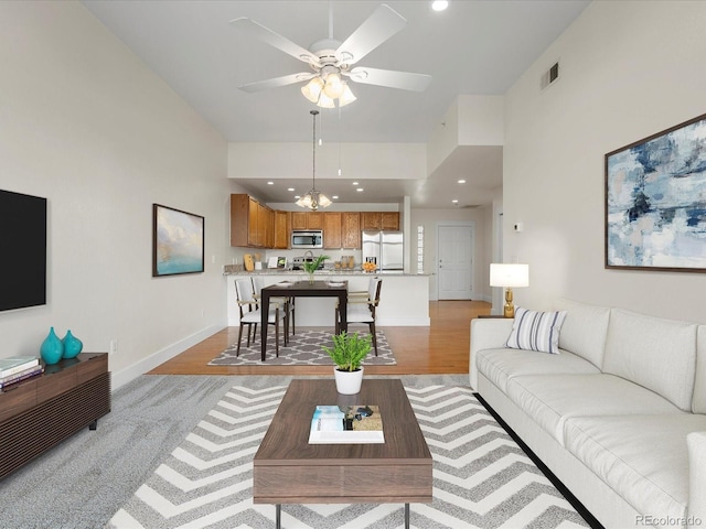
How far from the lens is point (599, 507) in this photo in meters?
1.53

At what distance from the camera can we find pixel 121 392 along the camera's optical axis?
322 cm

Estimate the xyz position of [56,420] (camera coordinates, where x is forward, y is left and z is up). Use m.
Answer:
(2.19, 1.68, -0.88)

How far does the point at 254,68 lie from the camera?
3.77 metres

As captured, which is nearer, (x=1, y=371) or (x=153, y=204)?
(x=1, y=371)

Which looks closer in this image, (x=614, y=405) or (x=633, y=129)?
(x=614, y=405)

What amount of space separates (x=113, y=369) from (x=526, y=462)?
128 inches

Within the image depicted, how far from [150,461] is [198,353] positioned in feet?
8.24

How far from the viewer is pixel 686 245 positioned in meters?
2.04

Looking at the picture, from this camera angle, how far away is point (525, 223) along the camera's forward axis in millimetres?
3994

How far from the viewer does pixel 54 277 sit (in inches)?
104

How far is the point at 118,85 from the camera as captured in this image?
3.34m

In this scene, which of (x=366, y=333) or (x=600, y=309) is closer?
(x=600, y=309)

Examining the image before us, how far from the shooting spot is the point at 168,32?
3.19 m

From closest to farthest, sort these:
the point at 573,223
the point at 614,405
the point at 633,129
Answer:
1. the point at 614,405
2. the point at 633,129
3. the point at 573,223

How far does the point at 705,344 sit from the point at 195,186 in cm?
504

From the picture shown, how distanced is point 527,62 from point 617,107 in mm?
1425

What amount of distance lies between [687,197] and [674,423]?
1190mm

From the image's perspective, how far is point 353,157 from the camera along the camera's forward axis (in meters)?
6.25

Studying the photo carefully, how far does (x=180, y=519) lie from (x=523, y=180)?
13.0 ft

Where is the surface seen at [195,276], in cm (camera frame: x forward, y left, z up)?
(504, 205, -15)

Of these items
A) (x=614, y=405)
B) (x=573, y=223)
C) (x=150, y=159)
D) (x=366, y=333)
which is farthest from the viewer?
(x=366, y=333)

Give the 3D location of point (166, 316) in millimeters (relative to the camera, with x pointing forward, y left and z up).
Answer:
(4238, 2053, -575)
